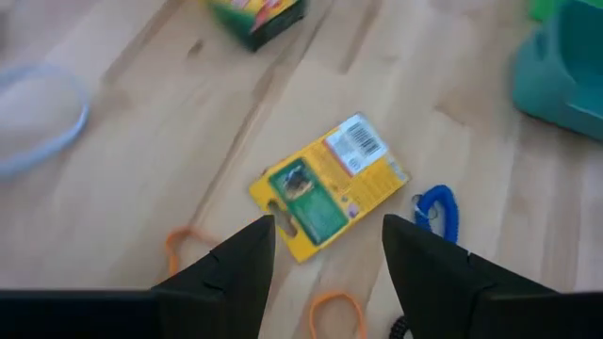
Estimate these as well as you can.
Query: Quick one: fingertip distance to the yellow-and-green cardboard crayon box near (325,185) in mm?
Result: roughly 125 mm
